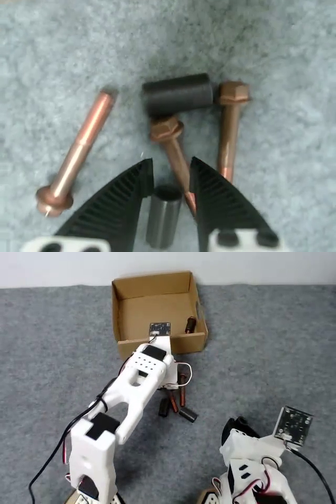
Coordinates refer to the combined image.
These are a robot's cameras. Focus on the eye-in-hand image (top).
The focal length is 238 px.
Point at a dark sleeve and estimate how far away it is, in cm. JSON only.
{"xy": [163, 212], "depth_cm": 12.9}
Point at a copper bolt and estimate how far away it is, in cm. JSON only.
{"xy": [176, 152], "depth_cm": 12.6}
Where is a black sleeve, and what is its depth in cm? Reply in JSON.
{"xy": [178, 94], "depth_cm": 11.4}
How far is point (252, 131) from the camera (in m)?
0.136
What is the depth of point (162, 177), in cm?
14.4
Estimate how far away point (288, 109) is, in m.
0.131
